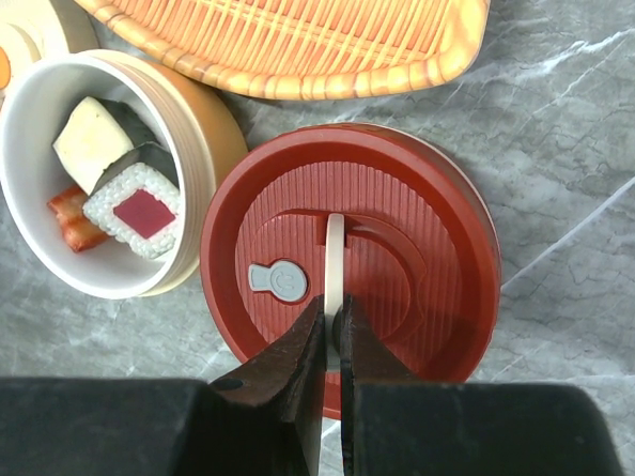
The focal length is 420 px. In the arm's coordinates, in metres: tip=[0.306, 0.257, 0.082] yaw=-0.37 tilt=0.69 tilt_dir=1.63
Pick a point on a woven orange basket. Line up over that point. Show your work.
Woven orange basket: at (264, 48)
Spot straight below the gripper: (386, 256)
Gap right in the image ≈ -0.053 m
Gap up in the image ≈ 0.097 m
Image right, in the arm's axes = (cos(yaw), sin(yaw)) = (cos(-0.37), sin(-0.37)) = (0.932, -0.362)
Image up, in the arm's axes = (-sin(yaw), cos(yaw)) = (0.362, 0.932)
Move = gap right × image right + gap up × image up = -0.053 × (0.932, -0.362) + 0.097 × (0.362, 0.932) = (-0.014, 0.110) m
Goal = tip + move = (0.306, 0.257) + (-0.014, 0.110) = (0.292, 0.367) m
Distance to move = √((-0.014)² + 0.110²) = 0.111 m
Lined up before the move (within 0.02 m)? 0.111 ≥ 0.02, so no
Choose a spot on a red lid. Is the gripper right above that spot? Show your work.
Red lid: at (421, 254)
Spot straight below the gripper: (386, 256)
Gap right in the image ≈ 0.028 m
Gap up in the image ≈ 0.019 m
Image right, in the arm's axes = (cos(yaw), sin(yaw)) = (cos(-0.37), sin(-0.37)) = (0.932, -0.362)
Image up, in the arm's axes = (-sin(yaw), cos(yaw)) = (0.362, 0.932)
Move = gap right × image right + gap up × image up = 0.028 × (0.932, -0.362) + 0.019 × (0.362, 0.932) = (0.033, 0.008) m
Goal = tip + move = (0.306, 0.257) + (0.033, 0.008) = (0.339, 0.265) m
Distance to move = √(0.033² + 0.008²) = 0.034 m
Lined up (within 0.02 m)? 0.034 ≥ 0.02, so no
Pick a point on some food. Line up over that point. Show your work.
Food: at (81, 234)
Spot straight below the gripper: (386, 256)
Gap right in the image ≈ -0.149 m
Gap up in the image ≈ 0.011 m
Image right, in the arm's axes = (cos(yaw), sin(yaw)) = (cos(-0.37), sin(-0.37)) = (0.932, -0.362)
Image up, in the arm's axes = (-sin(yaw), cos(yaw)) = (0.362, 0.932)
Move = gap right × image right + gap up × image up = -0.149 × (0.932, -0.362) + 0.011 × (0.362, 0.932) = (-0.135, 0.064) m
Goal = tip + move = (0.306, 0.257) + (-0.135, 0.064) = (0.171, 0.321) m
Distance to move = √((-0.135)² + 0.064²) = 0.149 m
Lined up before the move (within 0.02 m)? 0.149 ≥ 0.02, so no
